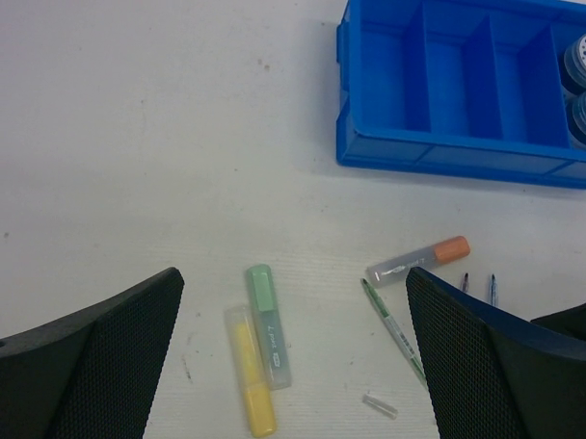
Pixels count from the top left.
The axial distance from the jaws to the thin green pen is 102mm.
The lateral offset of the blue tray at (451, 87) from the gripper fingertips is 187mm to the right.
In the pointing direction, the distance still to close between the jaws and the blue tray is 367mm.
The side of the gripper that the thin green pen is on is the right.
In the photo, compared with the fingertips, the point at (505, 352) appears lower.
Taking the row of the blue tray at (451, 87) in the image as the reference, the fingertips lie below it.
